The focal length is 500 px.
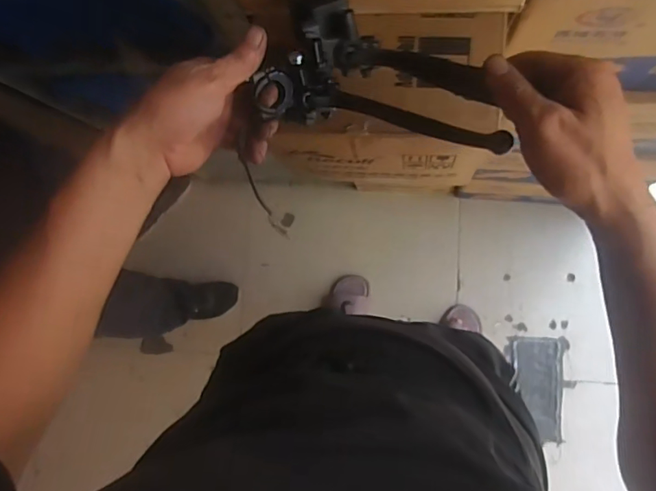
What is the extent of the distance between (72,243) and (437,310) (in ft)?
3.844

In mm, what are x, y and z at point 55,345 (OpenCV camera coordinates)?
(-181, 67, 339)

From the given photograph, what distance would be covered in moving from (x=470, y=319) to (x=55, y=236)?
1.165 m

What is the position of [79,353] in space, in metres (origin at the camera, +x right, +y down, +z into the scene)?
(-0.179, 0.078, 0.367)

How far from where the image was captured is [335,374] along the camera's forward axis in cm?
33.3

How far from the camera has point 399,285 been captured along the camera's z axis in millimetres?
1437

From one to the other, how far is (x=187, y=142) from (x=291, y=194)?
42.82 inches

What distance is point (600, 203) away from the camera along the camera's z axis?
289 millimetres

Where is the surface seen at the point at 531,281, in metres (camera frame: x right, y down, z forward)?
(0.540, 0.095, 1.313)

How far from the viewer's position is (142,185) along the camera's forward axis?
36.9 centimetres

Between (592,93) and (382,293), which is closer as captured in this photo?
(592,93)

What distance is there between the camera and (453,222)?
4.481ft

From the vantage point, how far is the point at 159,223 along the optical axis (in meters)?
1.455

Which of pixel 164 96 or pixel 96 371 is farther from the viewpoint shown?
pixel 96 371

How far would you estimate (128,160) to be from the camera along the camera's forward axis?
1.164 feet

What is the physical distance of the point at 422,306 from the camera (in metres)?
1.414

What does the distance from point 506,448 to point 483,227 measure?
41.72 inches

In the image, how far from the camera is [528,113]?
29.3 centimetres

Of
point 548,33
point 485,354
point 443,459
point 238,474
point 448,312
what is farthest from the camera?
point 448,312

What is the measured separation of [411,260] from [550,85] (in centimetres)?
113.5

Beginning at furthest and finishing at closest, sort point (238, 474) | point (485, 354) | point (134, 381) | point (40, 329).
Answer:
1. point (134, 381)
2. point (485, 354)
3. point (40, 329)
4. point (238, 474)

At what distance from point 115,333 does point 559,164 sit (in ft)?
3.593
